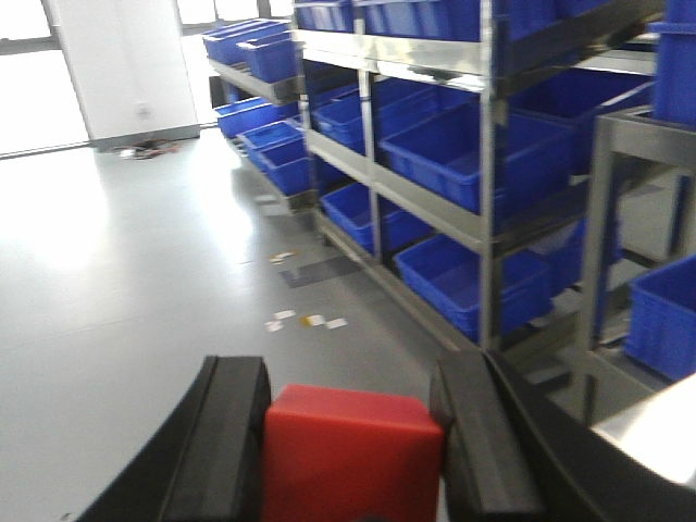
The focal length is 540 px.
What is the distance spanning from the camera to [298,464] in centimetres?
9.8

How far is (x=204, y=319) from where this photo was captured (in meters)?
2.087

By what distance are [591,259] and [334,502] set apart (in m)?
1.082

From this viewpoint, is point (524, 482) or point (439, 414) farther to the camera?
point (439, 414)

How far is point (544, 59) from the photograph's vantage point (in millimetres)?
1213

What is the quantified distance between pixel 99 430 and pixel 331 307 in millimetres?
885

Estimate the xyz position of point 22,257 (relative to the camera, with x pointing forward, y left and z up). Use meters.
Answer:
(2.766, 1.655, -0.080)

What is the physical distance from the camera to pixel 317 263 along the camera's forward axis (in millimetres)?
2443

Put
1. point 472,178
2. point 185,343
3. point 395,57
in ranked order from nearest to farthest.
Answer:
point 472,178 < point 395,57 < point 185,343

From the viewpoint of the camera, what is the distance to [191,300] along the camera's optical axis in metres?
2.226

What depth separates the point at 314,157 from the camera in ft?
8.050

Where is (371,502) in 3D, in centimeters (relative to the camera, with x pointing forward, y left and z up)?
(9.9, -0.4, -4.8)

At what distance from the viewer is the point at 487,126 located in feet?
3.939

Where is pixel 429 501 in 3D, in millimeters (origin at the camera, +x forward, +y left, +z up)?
(103, -15, -49)

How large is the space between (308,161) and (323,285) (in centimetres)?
68.6

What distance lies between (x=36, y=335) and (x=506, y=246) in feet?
5.833

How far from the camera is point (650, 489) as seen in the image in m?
0.069

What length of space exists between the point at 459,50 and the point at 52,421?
1.550 metres

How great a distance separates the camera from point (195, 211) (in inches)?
125.26

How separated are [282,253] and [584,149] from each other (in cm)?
150.1

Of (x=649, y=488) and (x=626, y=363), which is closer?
(x=649, y=488)

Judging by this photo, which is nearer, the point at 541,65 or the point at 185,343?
the point at 541,65

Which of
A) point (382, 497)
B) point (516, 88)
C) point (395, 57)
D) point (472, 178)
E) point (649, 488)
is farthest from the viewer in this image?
point (395, 57)
